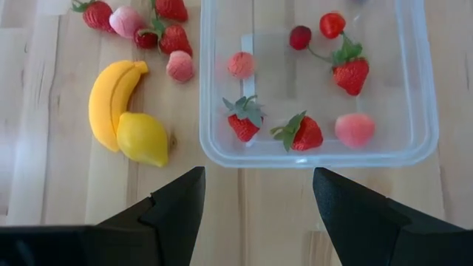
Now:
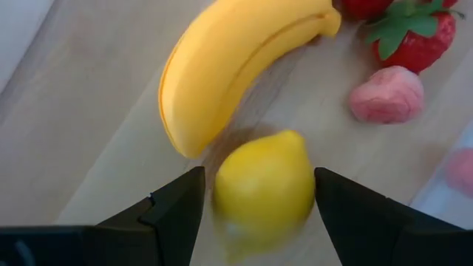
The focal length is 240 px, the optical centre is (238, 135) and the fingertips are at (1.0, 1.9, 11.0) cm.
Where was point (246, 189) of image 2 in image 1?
[127, 144]
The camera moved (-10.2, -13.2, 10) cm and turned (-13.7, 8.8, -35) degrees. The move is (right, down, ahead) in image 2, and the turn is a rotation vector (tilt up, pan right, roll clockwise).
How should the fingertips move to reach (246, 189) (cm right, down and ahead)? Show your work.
Same point in image 1: (127, 144)
Lens distortion: small
Without the rotation = (127, 144) rotated by (13.7, -8.8, 35) degrees = (109, 0)
Parallax in y = 0 − 189 = -189 px
Pixels from centre = 0 − 135 = -135 px
Depth = (focal length × move down − pixels from centre × move ahead) / parallax = (240 × (-13.2) − (-135) × 10) / (-189) = (-3168 − (-1350)) / (-189) = -1818 / (-189) = 9.6 cm
Right of the camera = (x − centre x) × depth / focal length = (246 − 238) × 9.6 / 240 = 0.3 cm
Down from the camera = (y − centre y) × depth / focal length = (189 − 135) × 9.6 / 240 = 2.2 cm
Offset = (right, down, depth) − fingertips = (0.3, 2.2, 9.6) − (1.0, 1.9, 11.0) = (-0.7, 0.3, -1.4) cm
Between the fingers? yes
